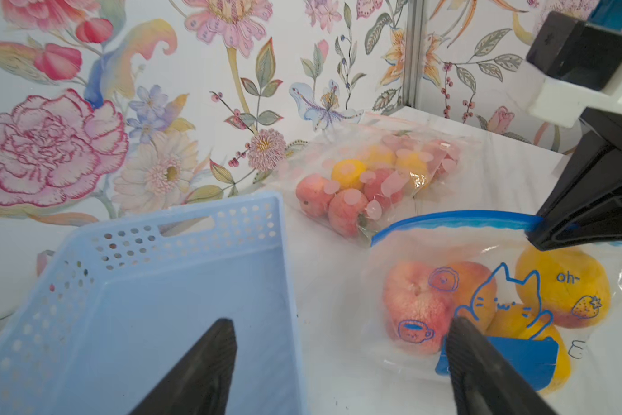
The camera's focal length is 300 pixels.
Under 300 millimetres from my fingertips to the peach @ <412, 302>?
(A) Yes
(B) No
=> A
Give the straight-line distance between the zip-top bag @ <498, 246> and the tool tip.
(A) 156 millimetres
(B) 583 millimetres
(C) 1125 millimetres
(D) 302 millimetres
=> A
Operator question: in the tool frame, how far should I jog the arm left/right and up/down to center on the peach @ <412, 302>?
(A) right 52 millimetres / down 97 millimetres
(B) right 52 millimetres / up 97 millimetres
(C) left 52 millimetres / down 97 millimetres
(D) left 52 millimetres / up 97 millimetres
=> A
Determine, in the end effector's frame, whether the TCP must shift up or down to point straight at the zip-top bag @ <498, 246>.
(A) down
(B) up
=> A
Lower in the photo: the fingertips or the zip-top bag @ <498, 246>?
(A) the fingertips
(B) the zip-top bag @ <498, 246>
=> A
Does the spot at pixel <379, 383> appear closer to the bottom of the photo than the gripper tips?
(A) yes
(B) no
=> A
